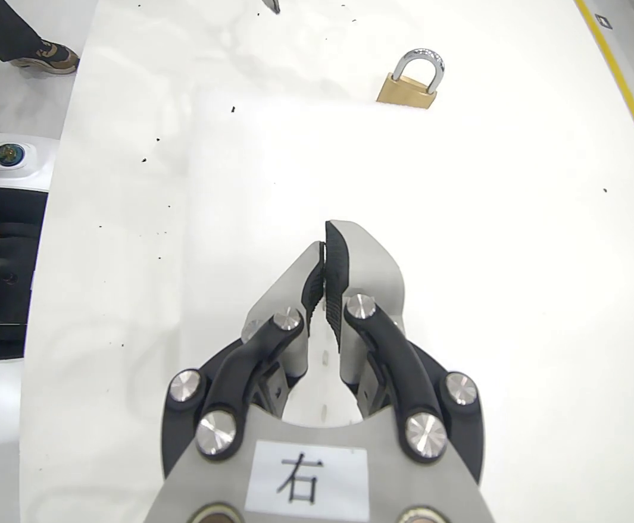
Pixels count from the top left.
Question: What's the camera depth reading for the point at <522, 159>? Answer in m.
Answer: Roughly 0.254 m.

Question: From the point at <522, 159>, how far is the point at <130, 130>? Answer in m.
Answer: Roughly 0.350 m.

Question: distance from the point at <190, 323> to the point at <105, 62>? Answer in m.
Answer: Roughly 0.252 m.

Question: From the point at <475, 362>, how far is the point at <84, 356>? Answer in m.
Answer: Roughly 0.270 m.

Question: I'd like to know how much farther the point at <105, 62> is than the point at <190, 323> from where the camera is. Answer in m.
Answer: Roughly 0.038 m.

